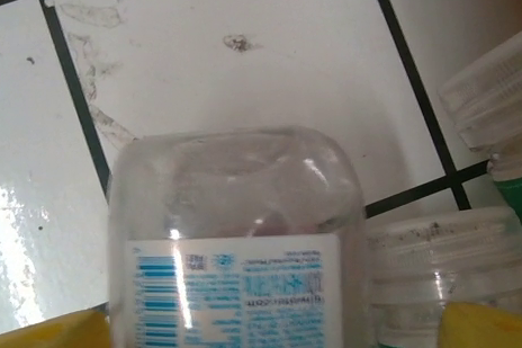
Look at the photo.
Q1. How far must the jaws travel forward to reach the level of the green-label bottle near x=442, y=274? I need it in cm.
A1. Around 1.3 centimetres

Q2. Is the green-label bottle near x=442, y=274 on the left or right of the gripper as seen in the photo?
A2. Right

